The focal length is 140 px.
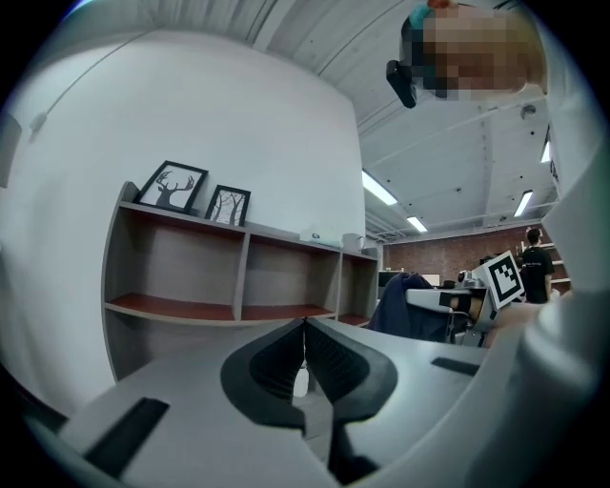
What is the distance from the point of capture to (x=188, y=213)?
30.2cm

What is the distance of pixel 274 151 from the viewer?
1.778ft

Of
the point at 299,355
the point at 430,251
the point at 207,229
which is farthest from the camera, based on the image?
the point at 430,251

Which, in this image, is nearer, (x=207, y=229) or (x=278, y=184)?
(x=207, y=229)

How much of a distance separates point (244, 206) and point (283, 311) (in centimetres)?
34.9

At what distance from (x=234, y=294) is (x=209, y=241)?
0.584 feet

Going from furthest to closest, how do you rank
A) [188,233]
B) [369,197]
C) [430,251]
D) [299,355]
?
1. [430,251]
2. [369,197]
3. [188,233]
4. [299,355]

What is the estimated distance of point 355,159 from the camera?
34.48 inches

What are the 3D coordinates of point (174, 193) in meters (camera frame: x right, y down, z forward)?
(-0.351, -0.136, 0.296)

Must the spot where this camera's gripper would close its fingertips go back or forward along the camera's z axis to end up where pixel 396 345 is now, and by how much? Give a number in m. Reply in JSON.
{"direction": "back", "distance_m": 0.052}

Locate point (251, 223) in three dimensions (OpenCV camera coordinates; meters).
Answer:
(-0.178, -0.069, 0.453)

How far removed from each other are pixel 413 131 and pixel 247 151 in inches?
80.71

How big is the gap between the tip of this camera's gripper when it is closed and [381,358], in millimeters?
66

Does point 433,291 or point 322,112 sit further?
point 322,112

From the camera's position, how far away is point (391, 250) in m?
4.43

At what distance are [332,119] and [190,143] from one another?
0.91 metres

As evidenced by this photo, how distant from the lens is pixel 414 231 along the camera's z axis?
3720 mm

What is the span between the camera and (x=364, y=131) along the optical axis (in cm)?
147.8

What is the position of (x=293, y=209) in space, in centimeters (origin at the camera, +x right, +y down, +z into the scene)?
(-4.8, -13.9, 55.6)

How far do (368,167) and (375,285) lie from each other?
2104 millimetres

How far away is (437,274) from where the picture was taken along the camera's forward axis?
3.08 metres

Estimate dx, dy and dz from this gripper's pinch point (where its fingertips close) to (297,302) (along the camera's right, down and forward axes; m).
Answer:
(-0.036, 0.167, 0.409)

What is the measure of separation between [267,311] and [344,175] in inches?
30.84

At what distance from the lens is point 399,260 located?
162.49 inches

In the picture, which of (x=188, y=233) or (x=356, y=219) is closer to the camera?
(x=188, y=233)

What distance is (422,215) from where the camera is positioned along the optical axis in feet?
9.94

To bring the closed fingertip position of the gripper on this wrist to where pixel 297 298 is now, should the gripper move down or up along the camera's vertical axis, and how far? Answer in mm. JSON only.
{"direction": "down", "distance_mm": 153}
